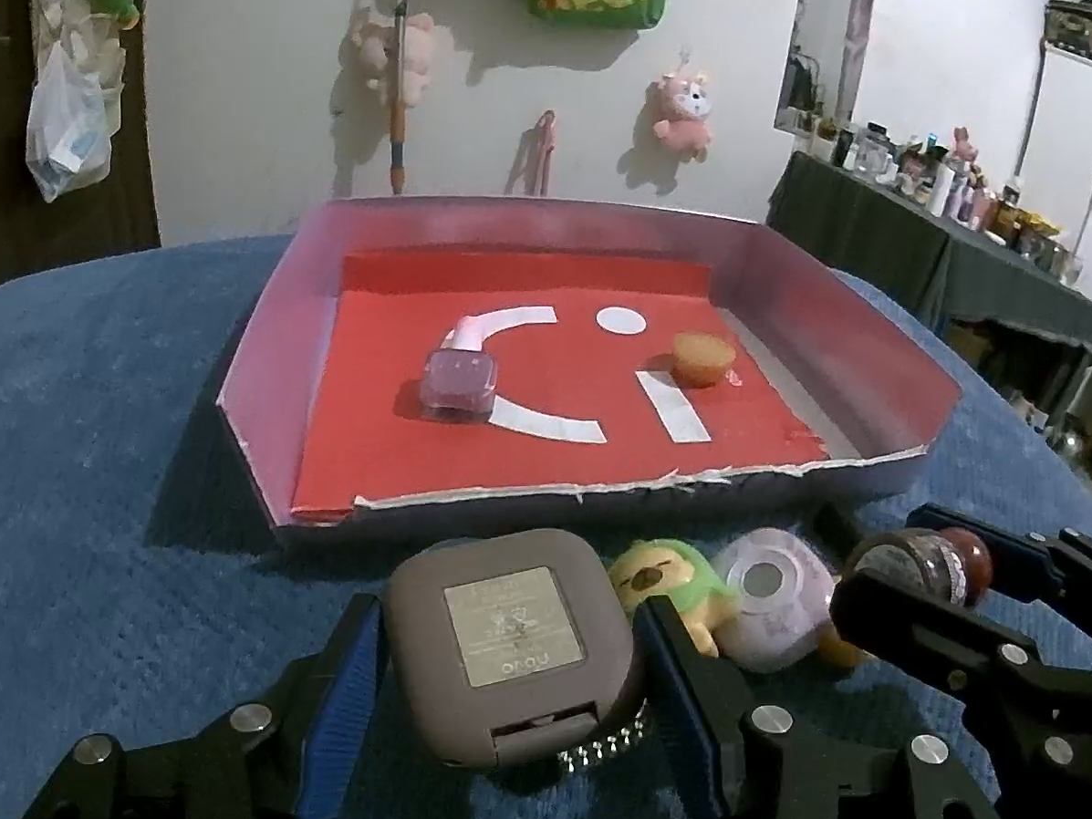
For a person standing where the camera is and facing the same way, which hand, left or right, is farther from the blue cloth at x=57, y=467?
a: left
b: right
b
If the arms must not cross, with one working from the image's left and the other from its right, which object goes to the left arm, the purple nail-polish bottle at x=457, y=378 or the small orange cap at x=699, y=357?
a: the purple nail-polish bottle
b: the small orange cap
a
